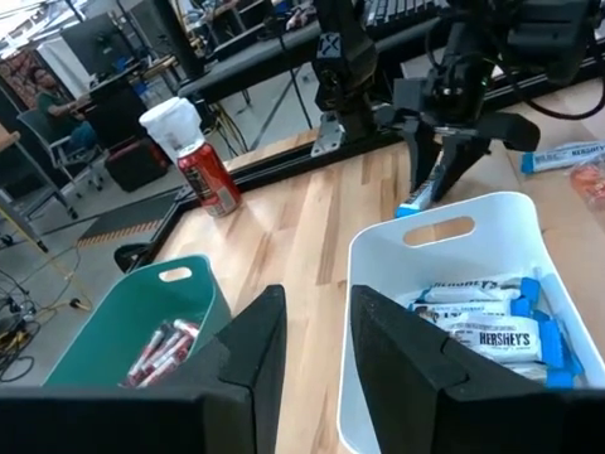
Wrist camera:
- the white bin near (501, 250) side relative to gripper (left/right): right
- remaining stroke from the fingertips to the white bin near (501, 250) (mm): 205
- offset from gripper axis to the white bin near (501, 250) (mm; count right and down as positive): [165, 71]
